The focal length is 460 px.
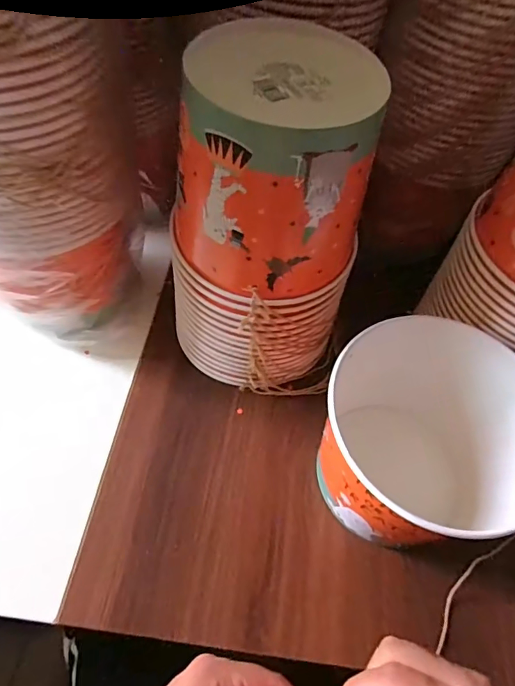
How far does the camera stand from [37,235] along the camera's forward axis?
347 millimetres

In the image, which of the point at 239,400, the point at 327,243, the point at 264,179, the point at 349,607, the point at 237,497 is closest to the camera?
the point at 264,179

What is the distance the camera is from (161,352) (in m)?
0.481

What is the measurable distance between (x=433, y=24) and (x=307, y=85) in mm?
161

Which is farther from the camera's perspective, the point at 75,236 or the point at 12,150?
the point at 75,236

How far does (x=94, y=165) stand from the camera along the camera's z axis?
1.126 feet

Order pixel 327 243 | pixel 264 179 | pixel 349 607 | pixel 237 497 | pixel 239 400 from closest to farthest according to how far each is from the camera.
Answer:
1. pixel 264 179
2. pixel 327 243
3. pixel 349 607
4. pixel 237 497
5. pixel 239 400

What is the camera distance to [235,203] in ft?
0.970

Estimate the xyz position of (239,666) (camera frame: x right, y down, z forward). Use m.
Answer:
(-0.010, 0.178, 0.251)

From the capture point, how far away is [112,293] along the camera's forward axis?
46.1cm

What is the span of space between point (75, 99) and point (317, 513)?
14.57 inches

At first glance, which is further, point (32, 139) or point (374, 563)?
point (374, 563)

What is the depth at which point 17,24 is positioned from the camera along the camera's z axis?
0.249m

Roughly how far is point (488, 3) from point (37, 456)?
69.6 cm

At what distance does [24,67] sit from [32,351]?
45.1cm

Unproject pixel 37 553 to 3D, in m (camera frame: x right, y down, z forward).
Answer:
(-0.294, 0.282, 0.611)

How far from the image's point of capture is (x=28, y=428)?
62.7 cm

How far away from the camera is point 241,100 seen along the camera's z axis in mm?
271

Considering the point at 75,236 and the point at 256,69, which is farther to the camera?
the point at 75,236

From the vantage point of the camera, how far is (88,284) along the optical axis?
431 mm

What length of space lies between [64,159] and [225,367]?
0.762 feet

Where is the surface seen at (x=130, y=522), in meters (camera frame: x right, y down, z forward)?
(-0.108, 0.152, 0.388)

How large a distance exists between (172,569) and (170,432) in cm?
11.9
